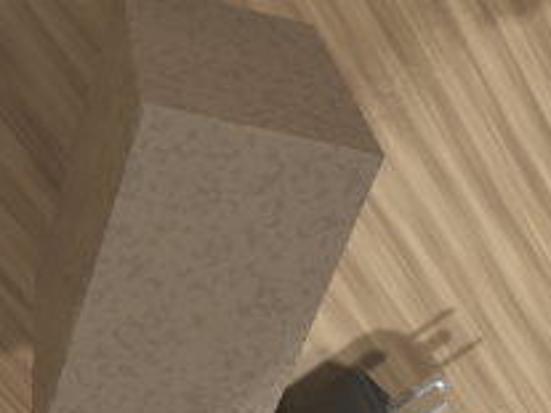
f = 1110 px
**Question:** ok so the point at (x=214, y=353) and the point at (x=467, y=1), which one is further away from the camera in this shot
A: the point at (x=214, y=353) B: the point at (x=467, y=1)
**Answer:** B

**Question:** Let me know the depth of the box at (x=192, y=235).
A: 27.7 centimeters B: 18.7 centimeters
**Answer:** B

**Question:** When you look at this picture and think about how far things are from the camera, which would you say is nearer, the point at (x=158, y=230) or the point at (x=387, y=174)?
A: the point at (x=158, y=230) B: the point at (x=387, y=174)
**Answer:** A

